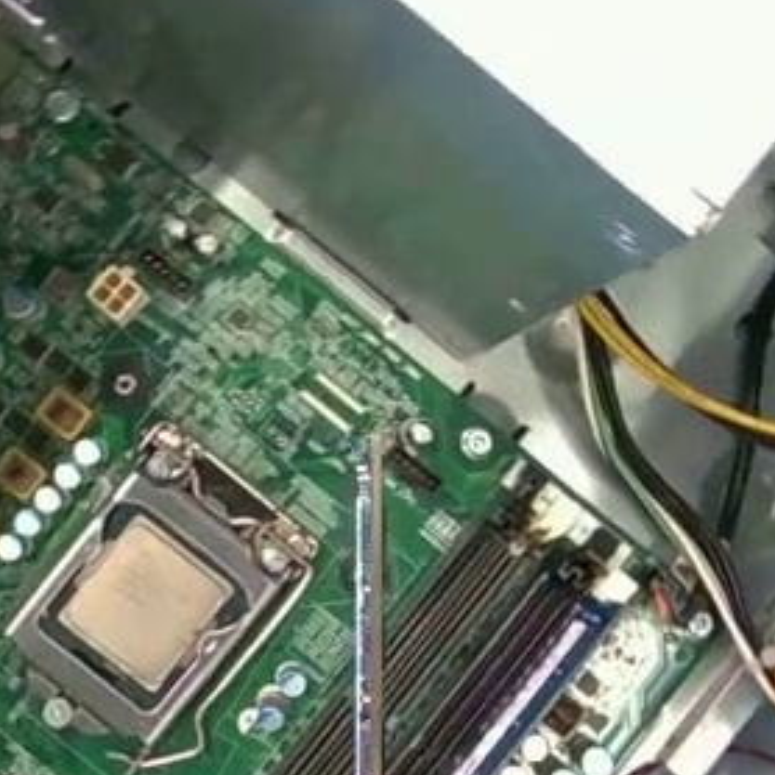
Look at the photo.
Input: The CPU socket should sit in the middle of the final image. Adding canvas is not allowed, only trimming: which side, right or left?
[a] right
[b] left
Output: a
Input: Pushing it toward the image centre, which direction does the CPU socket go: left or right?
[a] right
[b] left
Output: a
